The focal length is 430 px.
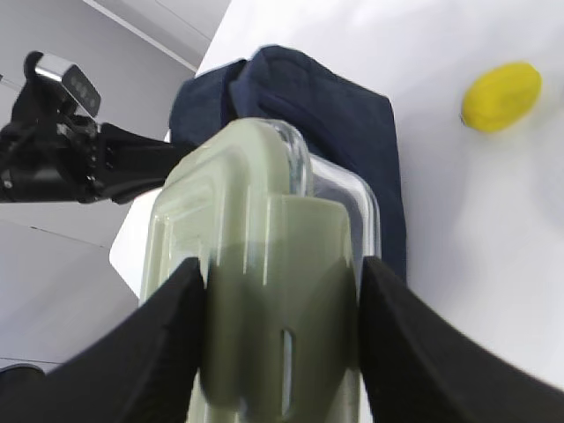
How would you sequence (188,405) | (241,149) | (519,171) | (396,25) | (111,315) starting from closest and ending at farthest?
(188,405), (241,149), (519,171), (396,25), (111,315)

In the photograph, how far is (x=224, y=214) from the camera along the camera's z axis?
0.378 ft

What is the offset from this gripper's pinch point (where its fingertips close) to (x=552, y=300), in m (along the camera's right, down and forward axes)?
(0.200, 0.052, 0.202)

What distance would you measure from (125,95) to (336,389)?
1.535 metres

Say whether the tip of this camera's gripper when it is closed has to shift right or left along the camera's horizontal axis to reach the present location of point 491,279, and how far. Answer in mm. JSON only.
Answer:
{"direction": "right", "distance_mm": 171}

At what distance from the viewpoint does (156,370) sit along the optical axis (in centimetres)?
7.2

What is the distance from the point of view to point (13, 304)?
4.805 feet

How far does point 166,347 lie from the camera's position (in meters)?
0.079

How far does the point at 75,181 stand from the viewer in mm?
350

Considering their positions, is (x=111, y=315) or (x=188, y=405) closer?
(x=188, y=405)

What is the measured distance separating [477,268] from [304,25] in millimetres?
477

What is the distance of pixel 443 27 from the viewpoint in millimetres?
483

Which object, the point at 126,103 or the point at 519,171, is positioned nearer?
the point at 519,171

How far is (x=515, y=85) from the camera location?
0.358 m

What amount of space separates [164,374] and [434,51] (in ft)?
1.588

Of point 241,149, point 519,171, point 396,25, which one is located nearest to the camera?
point 241,149

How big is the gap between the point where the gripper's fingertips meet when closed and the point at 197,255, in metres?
0.030

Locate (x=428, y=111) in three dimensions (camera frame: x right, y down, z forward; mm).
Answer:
(153, -88, 458)

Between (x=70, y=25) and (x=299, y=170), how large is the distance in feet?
5.092

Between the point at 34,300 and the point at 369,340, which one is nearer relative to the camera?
the point at 369,340

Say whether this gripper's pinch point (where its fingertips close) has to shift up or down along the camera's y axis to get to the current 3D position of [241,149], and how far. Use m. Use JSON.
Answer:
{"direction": "up", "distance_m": 0.038}

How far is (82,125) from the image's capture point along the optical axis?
1.174 ft

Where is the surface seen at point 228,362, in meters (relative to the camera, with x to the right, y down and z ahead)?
(-0.013, 0.040, 0.103)

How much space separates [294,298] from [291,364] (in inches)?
0.58

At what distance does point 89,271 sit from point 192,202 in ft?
5.409

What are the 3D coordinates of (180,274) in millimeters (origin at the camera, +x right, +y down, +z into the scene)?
(-25, 19, 104)

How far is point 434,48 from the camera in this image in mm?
482
